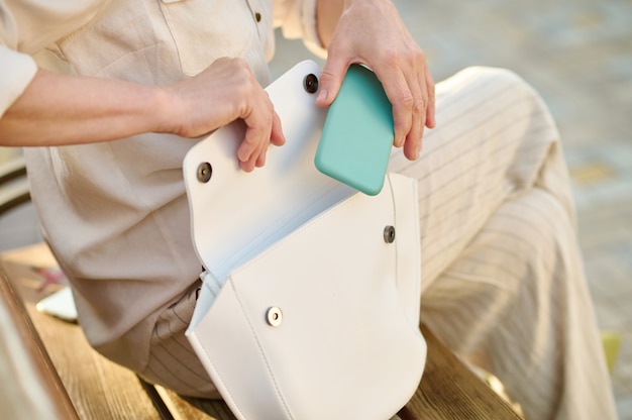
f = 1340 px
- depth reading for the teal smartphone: 1.38 metres
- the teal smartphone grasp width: 0.07 metres
